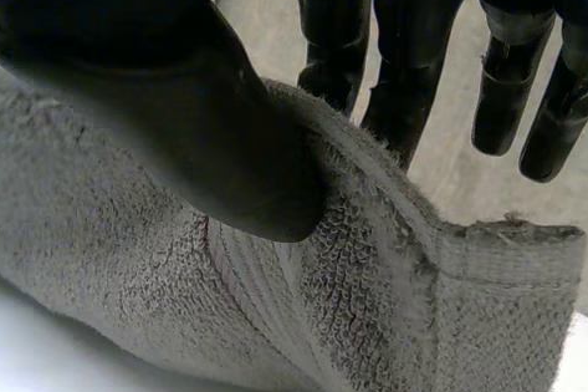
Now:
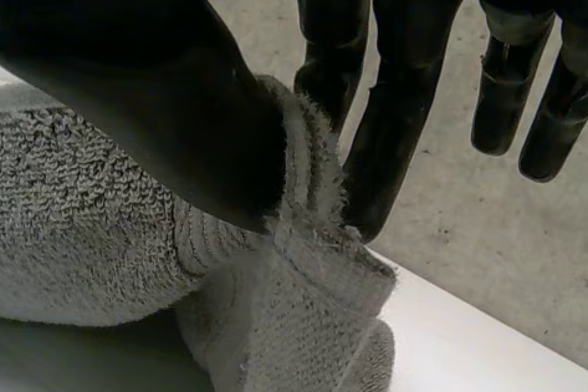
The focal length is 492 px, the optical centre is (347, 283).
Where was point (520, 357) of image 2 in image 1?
out of view
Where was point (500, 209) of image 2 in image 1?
out of view
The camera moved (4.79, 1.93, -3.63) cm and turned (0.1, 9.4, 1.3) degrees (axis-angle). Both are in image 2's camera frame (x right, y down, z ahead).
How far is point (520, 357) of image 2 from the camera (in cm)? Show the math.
Same point in image 1: out of view, so can't triangulate
Depth by eye: about 60.8 cm
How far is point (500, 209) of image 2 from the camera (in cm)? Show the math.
Same point in image 1: out of view, so can't triangulate
Depth by eye: about 66.8 cm
